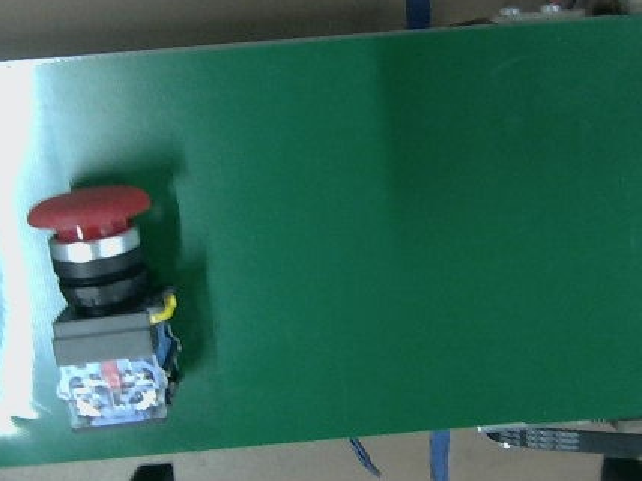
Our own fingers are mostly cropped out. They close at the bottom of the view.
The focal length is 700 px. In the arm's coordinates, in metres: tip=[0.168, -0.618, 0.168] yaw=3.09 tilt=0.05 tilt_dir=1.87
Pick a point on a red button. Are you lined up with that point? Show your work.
Red button: pixel (96, 212)
Where the gripper would land: (360, 335)
Offset right in the image: about -0.086 m
Offset up in the image: about 0.052 m
Image right, in the arm's axes = (cos(yaw), sin(yaw)) = (cos(3.09), sin(3.09)) = (-0.999, 0.052)
Image up, in the arm's axes = (-sin(yaw), cos(yaw)) = (-0.052, -0.999)
Move = offset right * image right + offset up * image up = -0.086 * (-0.999, 0.052) + 0.052 * (-0.052, -0.999) = (0.083, -0.056) m
Target = tip + move = (0.168, -0.618) + (0.083, -0.056) = (0.251, -0.674) m
Length of the move = sqrt(0.083^2 + (-0.056)^2) = 0.100 m
Lined up (within 0.02 m)? 0.100 >= 0.02, so no
